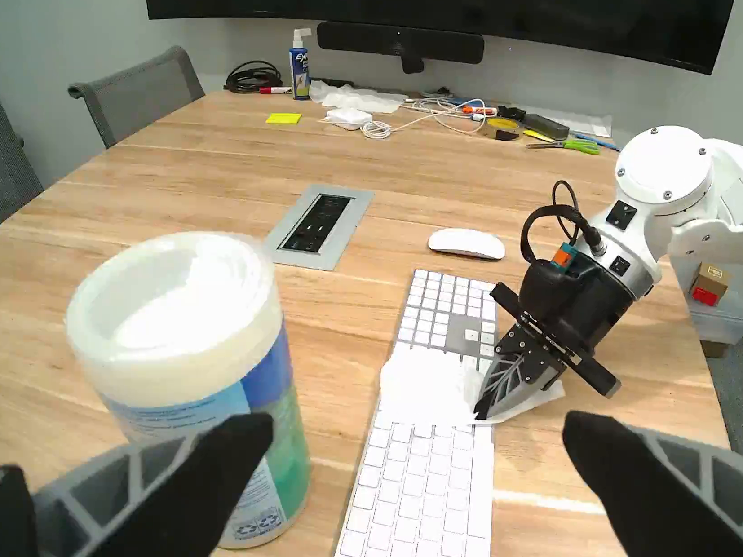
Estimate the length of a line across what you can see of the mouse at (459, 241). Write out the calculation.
Actual size ≈ 11.4 cm
Opposite edges: (429, 237), (505, 248)
Size in the image = √((505 − 429)² + (248 − 237)²) = 77 px
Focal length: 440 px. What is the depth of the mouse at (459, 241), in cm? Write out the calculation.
Distance = focal length × actual size / size in the image = 440 × 11.4 / 77 = 65.1 cm
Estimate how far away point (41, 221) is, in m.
0.633
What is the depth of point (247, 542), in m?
0.299
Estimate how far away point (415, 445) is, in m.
0.383
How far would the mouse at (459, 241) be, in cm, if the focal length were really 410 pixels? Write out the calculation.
Distance = focal length × actual size / size in the image = 410 × 11.4 / 77 = 60.7 cm
